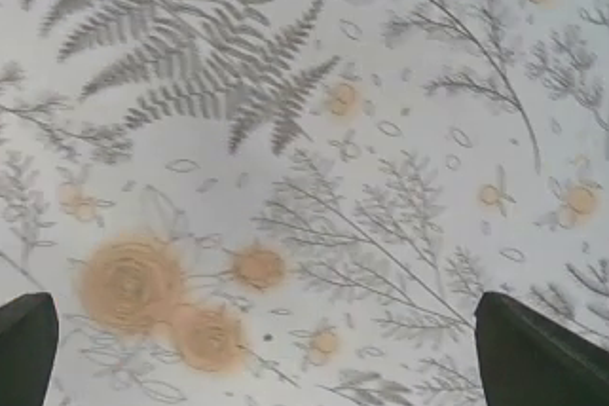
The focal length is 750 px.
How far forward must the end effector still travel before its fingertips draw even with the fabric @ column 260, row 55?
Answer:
The fabric @ column 260, row 55: 173 millimeters.
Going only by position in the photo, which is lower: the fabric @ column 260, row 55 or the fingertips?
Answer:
The fingertips are lower in the photo.
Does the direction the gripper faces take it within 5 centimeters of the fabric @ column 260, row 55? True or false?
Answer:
False
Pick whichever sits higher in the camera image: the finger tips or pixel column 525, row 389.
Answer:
The finger tips are higher in the camera image.
